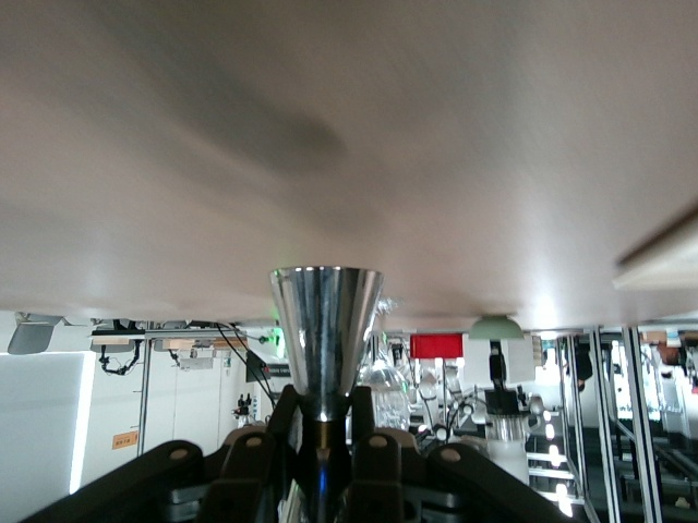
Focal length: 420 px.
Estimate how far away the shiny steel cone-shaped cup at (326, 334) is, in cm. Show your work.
Physical size: about 4.9 cm
Edges: (326, 267), (326, 421)
Size in the image = 421 - 267 = 154 px
Distance from the camera = focal length * physical size / size in the image = 420 * 4.9 / 154 = 13.4 cm
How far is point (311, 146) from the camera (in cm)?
13.6
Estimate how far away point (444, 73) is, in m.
0.10
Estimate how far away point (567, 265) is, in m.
0.35
